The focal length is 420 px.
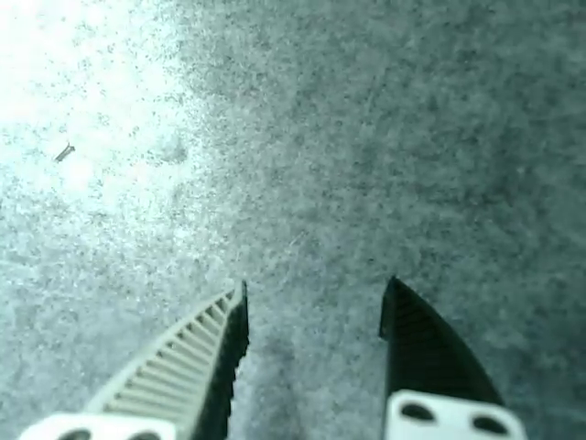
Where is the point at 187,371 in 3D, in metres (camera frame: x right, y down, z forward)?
(-0.021, 0.033, 0.088)

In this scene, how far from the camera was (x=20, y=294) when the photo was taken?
146 millimetres

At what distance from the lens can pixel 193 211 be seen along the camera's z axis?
0.457 feet

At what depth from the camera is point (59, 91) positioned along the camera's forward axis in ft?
0.49

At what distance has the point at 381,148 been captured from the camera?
132 millimetres

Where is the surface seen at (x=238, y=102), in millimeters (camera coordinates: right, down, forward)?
(-15, -37, 138)

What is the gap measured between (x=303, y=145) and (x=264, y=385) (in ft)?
0.26

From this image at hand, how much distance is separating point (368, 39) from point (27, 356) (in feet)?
0.52

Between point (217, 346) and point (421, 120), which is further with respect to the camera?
point (421, 120)

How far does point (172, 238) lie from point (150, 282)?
1.7cm

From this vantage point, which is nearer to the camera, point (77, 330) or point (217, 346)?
point (217, 346)

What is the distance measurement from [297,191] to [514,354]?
0.08m

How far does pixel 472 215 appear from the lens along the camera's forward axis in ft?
0.42

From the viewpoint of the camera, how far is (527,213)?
0.418 feet

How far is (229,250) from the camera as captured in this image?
0.14 m

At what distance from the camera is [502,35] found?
0.13m

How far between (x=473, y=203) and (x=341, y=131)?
4.7cm

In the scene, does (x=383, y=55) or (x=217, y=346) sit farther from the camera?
(x=383, y=55)

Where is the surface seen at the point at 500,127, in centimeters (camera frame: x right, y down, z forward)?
(6.7, -2.7, 12.9)

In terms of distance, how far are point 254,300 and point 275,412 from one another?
37 millimetres

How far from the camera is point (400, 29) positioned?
134 mm
